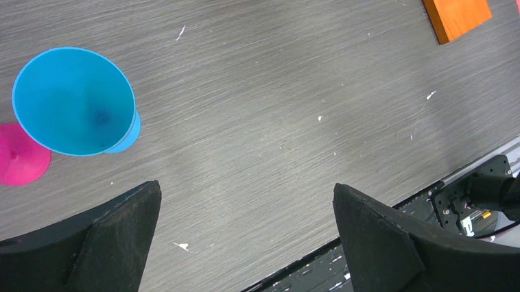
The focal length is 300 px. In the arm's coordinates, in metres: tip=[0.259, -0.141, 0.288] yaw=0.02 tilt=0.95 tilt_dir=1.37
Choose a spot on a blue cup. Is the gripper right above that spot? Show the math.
Blue cup: at (74, 101)
Going straight down, the gripper lands at: (191, 172)
Error right in the picture ≈ -0.126 m
Error up in the picture ≈ 0.075 m
Picture right, in the arm's axes = (cos(yaw), sin(yaw)) = (cos(0.02), sin(0.02)) = (1.000, 0.020)
Picture up, in the arm's axes = (-sin(yaw), cos(yaw)) = (-0.020, 1.000)
Move = error right · picture right + error up · picture up = -0.126 · (1.000, 0.020) + 0.075 · (-0.020, 1.000) = (-0.128, 0.072) m
New position = tip + move = (0.259, -0.141) + (-0.128, 0.072) = (0.131, -0.069) m
Length of the move = √((-0.128)² + 0.072²) = 0.147 m
Lined up (within 0.02 m)? 0.147 ≥ 0.02, so no
